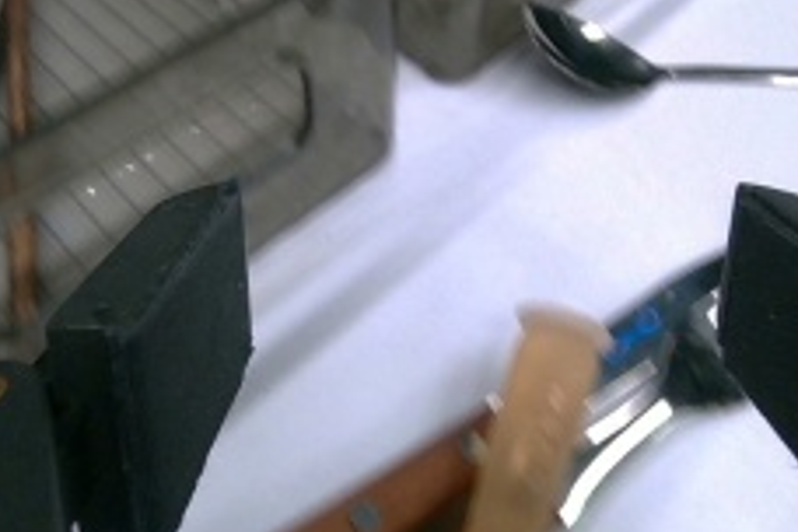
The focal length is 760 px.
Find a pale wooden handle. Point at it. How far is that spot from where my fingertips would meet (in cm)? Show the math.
Where the fingertips would meet: pixel (484, 235), depth ≈ 11.4 cm
Pale wooden handle: pixel (558, 362), depth ≈ 15.5 cm
Forward = object depth - fingertip depth = 15.5 - 11.4 = 4.1 cm
Right of the fingertips ≈ 1.9 cm
Down from the fingertips ≈ 2.9 cm
Total distance = √(forward² + right² + down²) = √(4.1² + 1.9² + 2.9²) = 5.4 cm
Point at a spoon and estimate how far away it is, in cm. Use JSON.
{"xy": [582, 50], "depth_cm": 24.4}
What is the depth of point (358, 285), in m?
0.20
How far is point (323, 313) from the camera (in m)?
0.19
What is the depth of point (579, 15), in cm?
27.3
